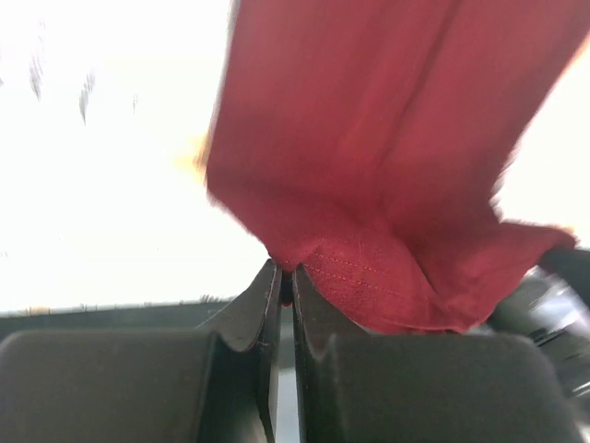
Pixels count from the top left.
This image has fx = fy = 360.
which of the spot at pixel (x=17, y=192) and the spot at pixel (x=238, y=257) does the camera see from farther away
=> The spot at pixel (x=238, y=257).
What is the distance between the camera and the spot at pixel (x=309, y=117), in mm? Say it as you would aloud.
=> One hundred eighty-four millimetres.
Give an estimate of the distance between the spot at pixel (x=234, y=164) and the spot at pixel (x=276, y=104). Report lengths in mm. Say it as you would aloud.
=> Forty millimetres.
Any idea how far the spot at pixel (x=238, y=257) is from the spot at pixel (x=350, y=113), in mm? Say it as you would aloud.
=> One hundred thirty-one millimetres.
The spot at pixel (x=350, y=113): less than 400 millimetres from camera? Reply YES or NO.
=> YES.
